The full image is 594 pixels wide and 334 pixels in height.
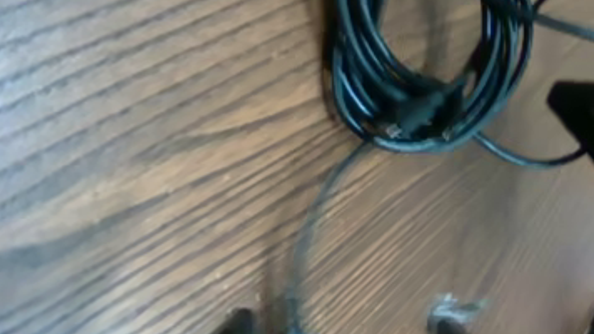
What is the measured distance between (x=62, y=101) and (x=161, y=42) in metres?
0.034

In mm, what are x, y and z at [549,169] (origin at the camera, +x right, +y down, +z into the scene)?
(203, 2, 419)

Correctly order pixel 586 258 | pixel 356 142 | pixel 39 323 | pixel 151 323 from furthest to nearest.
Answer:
pixel 586 258 → pixel 356 142 → pixel 151 323 → pixel 39 323

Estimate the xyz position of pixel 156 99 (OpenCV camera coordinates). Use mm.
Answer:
(-42, -20, 166)

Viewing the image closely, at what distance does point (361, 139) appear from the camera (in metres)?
0.237

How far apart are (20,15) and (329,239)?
140mm

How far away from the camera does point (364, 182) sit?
0.243 meters

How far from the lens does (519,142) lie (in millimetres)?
369

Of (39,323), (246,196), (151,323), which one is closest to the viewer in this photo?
(39,323)

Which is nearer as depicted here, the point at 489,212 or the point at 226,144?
the point at 226,144

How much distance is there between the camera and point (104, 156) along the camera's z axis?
0.513 feet

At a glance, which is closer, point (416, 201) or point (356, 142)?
point (356, 142)

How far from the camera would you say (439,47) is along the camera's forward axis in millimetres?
281

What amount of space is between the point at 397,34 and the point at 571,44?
0.859 feet

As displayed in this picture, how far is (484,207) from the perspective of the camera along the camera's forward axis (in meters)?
0.336

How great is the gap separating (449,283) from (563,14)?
0.828 ft

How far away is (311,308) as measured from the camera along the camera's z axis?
8.83 inches

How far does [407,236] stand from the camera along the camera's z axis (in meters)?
0.273

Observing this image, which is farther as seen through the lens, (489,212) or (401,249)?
(489,212)

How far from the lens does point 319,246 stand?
0.739 ft

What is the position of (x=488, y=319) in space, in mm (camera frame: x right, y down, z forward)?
(127, 102, 354)

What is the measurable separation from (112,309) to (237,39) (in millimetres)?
93

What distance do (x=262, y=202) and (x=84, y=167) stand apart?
0.067 meters
